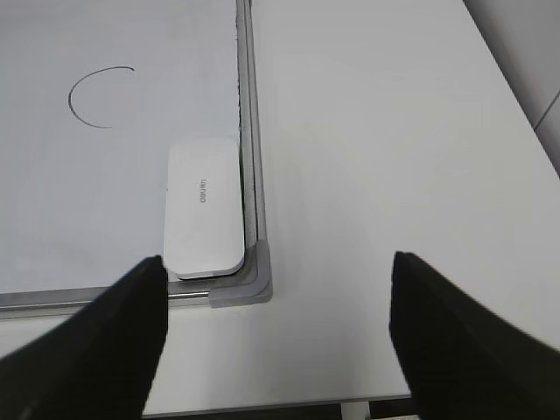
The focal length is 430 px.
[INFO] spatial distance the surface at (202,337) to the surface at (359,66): 333 millimetres
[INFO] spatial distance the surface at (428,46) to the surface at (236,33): 224 millimetres
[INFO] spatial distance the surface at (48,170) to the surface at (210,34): 240 millimetres
